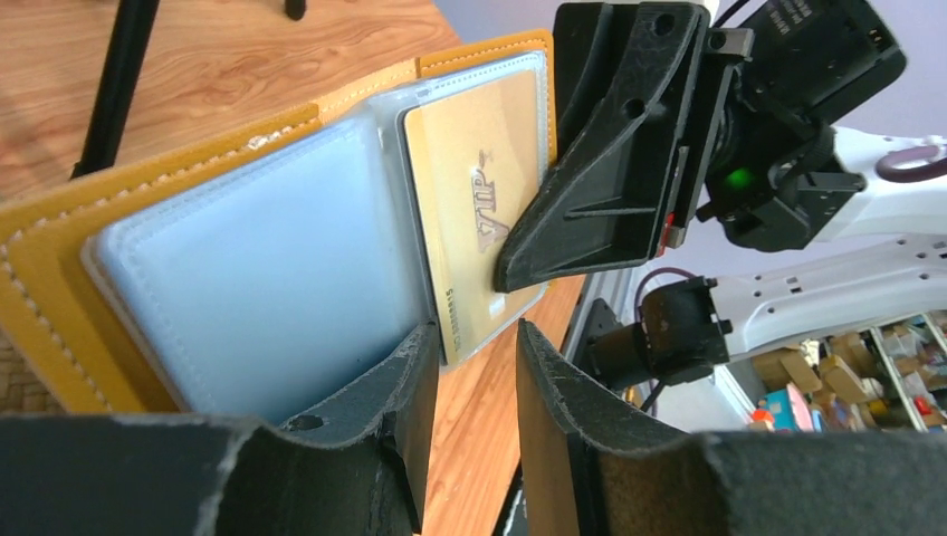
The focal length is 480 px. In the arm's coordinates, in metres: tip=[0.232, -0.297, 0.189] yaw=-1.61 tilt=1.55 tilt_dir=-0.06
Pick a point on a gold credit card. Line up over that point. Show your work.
Gold credit card: at (471, 131)
Spot straight below the gripper: (462, 338)
Offset right in the picture ~ -0.033 m
Offset up in the picture ~ 0.036 m
Picture right, in the arm's axes = (cos(yaw), sin(yaw)) = (cos(-1.61), sin(-1.61)) = (-0.039, -0.999)
Picture up, in the arm's axes = (-sin(yaw), cos(yaw)) = (0.999, -0.039)
Move = offset right * picture right + offset up * picture up = -0.033 * (-0.039, -0.999) + 0.036 * (0.999, -0.039) = (0.037, 0.032) m
Goal = tip + move = (0.232, -0.297) + (0.037, 0.032) = (0.269, -0.265) m
Length of the move = sqrt(0.037**2 + 0.032**2) = 0.049 m
Already lined up (within 0.02 m)? 0.049 >= 0.02, so no
